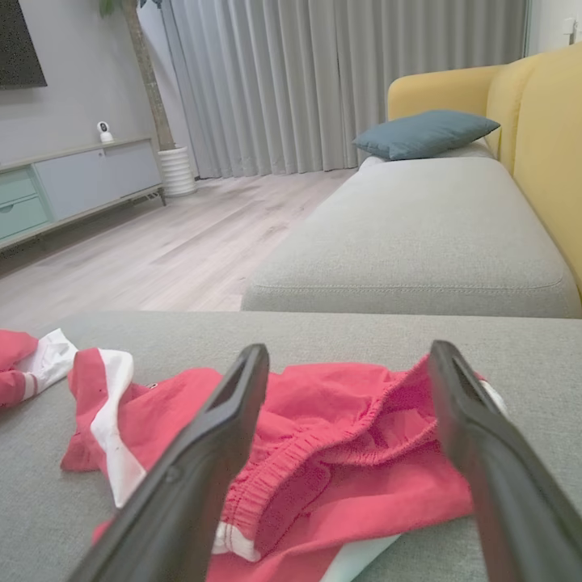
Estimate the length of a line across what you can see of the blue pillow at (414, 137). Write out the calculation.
True size ~ 51.4 cm
Edge pixels: (365, 150), (488, 118)
Size in pixels = sqrt((488 - 365)**2 + (150 - 118)**2) = 127 px
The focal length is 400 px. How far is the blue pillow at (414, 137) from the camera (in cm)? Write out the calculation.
Distance = focal length * true size / size in pixels = 400 * 51.4 / 127 = 161.9 cm
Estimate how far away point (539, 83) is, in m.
1.078
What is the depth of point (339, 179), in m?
3.290
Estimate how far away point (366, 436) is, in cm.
24.8
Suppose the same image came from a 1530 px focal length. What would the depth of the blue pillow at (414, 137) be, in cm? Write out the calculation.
Distance = focal length * true size / size in pixels = 1530 * 51.4 / 127 = 619.2 cm
